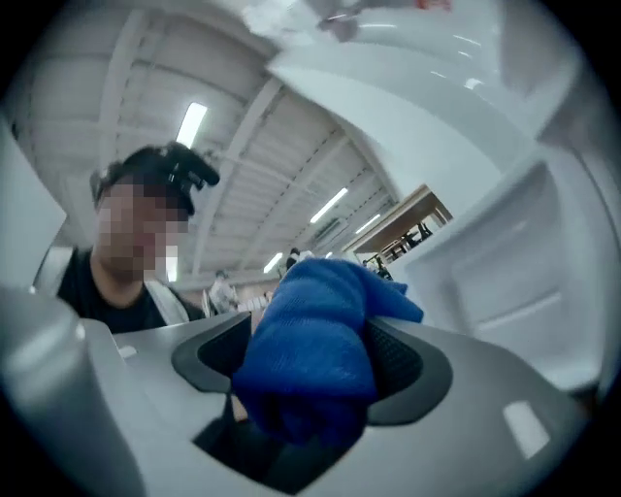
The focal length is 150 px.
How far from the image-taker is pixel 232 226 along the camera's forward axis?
11.611 feet

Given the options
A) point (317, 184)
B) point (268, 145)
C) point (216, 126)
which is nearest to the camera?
point (216, 126)

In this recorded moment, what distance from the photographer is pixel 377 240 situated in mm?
1304

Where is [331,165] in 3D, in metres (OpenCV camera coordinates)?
(0.533, -1.768, 3.086)

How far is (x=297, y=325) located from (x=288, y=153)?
3.06 m

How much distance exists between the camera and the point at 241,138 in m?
1.68

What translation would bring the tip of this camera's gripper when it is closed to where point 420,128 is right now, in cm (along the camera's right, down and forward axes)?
(31.6, -36.8, 17.5)

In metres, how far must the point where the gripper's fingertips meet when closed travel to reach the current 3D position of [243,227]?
4.08

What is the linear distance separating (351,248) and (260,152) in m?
2.32

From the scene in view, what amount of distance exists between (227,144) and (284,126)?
0.97m

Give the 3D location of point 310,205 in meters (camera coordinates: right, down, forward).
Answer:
(0.059, -1.044, 3.942)

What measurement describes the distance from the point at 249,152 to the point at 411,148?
2.59 meters

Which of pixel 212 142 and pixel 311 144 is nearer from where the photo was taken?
pixel 212 142

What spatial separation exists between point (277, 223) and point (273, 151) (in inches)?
77.05

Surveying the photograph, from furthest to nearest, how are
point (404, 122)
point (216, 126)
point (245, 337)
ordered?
point (216, 126)
point (404, 122)
point (245, 337)

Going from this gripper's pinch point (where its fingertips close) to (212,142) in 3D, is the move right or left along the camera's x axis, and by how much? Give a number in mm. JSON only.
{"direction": "left", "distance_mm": 1416}

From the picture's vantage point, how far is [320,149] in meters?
2.69

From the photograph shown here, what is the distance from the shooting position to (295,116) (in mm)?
1967

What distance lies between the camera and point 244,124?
153.6 cm

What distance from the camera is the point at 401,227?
1.28m

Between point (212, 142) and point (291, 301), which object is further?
point (212, 142)

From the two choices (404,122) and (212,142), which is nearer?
(404,122)

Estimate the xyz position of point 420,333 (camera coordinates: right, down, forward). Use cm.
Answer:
(6.2, 5.0, 6.2)

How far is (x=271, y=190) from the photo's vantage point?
123.58 inches

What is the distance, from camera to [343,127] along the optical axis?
203.3cm

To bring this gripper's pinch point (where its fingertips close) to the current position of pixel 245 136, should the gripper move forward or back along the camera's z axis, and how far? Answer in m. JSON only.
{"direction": "forward", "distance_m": 1.584}

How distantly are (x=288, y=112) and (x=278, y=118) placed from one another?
0.620 feet
